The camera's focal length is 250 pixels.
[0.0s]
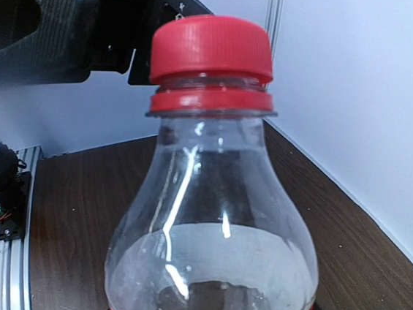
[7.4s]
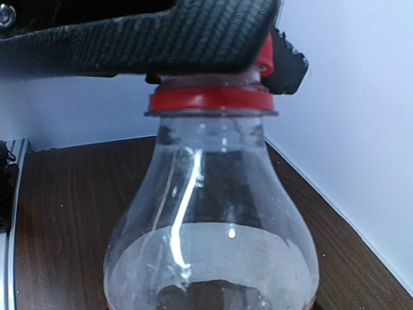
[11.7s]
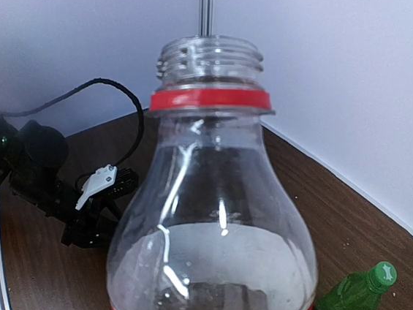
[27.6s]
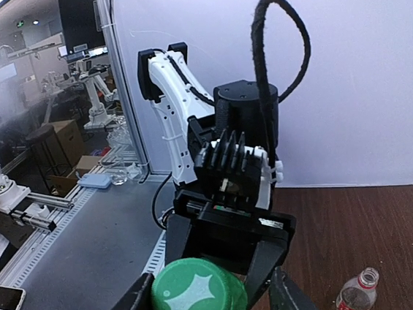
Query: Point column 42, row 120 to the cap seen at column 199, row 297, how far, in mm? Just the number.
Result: 3789
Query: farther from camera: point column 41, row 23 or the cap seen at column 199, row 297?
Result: point column 41, row 23
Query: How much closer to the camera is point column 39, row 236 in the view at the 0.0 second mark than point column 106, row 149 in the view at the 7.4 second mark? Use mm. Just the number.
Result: 222
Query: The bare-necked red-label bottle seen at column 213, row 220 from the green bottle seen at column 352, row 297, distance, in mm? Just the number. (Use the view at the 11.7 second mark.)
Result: 262
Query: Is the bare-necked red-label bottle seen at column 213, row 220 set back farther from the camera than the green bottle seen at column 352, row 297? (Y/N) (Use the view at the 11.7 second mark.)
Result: N
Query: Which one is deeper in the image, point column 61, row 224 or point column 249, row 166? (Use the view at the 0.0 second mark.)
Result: point column 61, row 224
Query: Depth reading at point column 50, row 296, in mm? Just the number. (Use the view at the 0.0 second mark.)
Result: 300
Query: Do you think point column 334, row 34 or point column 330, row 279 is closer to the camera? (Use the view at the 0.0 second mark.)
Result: point column 330, row 279
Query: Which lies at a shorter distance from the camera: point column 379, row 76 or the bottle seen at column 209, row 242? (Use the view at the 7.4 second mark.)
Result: bottle seen at column 209, row 242
